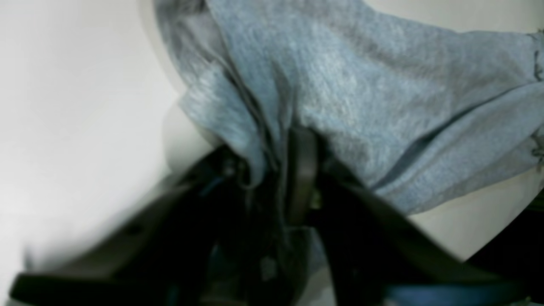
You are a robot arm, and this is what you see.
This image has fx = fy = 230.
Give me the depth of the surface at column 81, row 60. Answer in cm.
8.0 centimetres
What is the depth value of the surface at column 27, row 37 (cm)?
7.2 centimetres
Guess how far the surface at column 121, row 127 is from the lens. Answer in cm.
8.7 centimetres
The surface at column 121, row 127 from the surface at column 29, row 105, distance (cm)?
2.6 centimetres
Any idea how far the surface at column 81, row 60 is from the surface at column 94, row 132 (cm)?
2.5 centimetres
